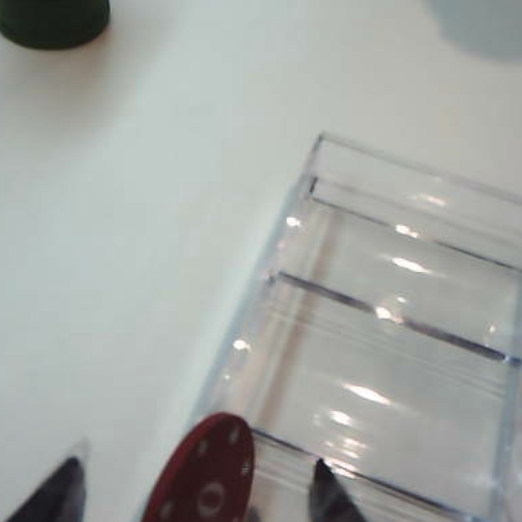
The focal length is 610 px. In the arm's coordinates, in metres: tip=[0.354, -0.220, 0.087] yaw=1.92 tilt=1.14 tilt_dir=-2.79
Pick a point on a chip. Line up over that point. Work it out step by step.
Chip: pixel (203, 501)
Where the gripper would land: (202, 511)
Error right in the picture ≈ 0.000 m
Error up in the picture ≈ 0.002 m
Picture right, in the arm's axes = (cos(yaw), sin(yaw)) = (cos(1.92), sin(1.92)) = (-0.342, 0.940)
Picture up, in the arm's axes = (-sin(yaw), cos(yaw)) = (-0.940, -0.342)
Move = error right × picture right + error up × picture up = 0.000 × (-0.342, 0.940) + 0.002 × (-0.940, -0.342) = (-0.002, -0.001) m
Target = tip + move = (0.354, -0.220) + (-0.002, -0.001) = (0.352, -0.221) m
Length of the move = √((-0.002)² + (-0.001)²) = 0.002 m
Lined up already (within 0.02 m)? 0.002 < 0.02, so yes
